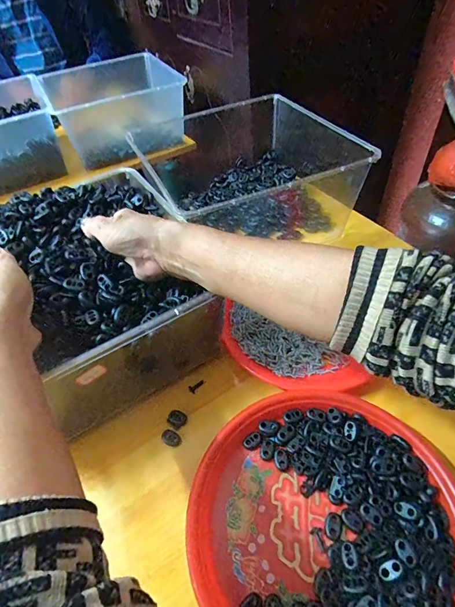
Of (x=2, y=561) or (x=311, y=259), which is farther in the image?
(x=311, y=259)

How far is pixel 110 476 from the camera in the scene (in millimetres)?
367

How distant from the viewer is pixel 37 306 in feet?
1.12

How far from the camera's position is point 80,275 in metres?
0.35

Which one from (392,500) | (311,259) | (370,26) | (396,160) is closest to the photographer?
(311,259)

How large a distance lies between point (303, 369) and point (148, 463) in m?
0.20

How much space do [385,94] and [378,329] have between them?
3.506ft

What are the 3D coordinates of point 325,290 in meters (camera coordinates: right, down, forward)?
(0.070, -0.009, 0.253)

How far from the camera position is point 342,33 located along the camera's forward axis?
0.88 m

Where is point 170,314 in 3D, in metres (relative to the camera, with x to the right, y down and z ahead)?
(-0.052, 0.010, 0.323)

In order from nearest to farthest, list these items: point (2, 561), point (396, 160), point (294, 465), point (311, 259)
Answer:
point (2, 561)
point (311, 259)
point (294, 465)
point (396, 160)

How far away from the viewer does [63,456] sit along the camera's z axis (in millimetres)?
224

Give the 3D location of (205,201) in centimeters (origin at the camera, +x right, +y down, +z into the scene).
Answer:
(-4.3, -19.6, 68.2)

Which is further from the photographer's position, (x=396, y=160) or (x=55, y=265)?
(x=396, y=160)

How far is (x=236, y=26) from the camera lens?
0.77 metres

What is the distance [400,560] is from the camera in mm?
288

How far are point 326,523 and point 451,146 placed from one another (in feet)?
3.37

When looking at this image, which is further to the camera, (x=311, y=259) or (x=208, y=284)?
(x=208, y=284)

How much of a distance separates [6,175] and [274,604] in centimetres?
88.8

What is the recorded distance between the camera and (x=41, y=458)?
0.662 ft

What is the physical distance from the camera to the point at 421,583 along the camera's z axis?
0.912 feet

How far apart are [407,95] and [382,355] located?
106.7 centimetres

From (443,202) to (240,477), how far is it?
94.1 centimetres
